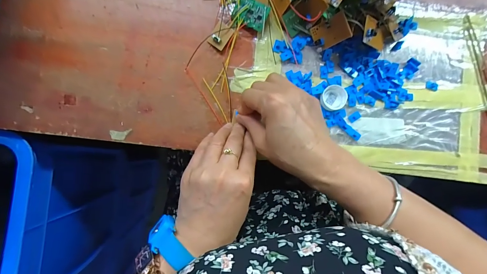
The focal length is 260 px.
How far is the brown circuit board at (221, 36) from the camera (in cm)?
32.9
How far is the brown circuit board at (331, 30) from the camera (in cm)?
31.7
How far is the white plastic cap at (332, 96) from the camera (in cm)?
33.2
